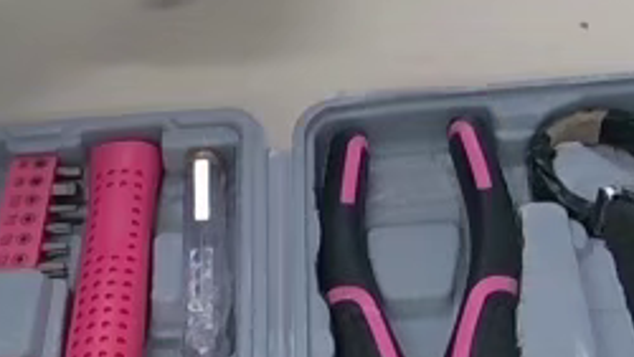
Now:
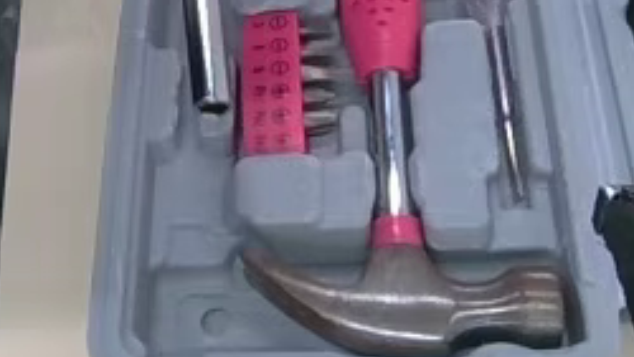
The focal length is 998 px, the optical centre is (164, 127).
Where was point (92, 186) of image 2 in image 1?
out of view
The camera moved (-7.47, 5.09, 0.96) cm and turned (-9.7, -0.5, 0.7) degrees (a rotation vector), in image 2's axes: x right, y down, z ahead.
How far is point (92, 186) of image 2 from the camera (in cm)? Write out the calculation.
In image 1: out of view, so can't triangulate
Depth ~ 27.8 cm
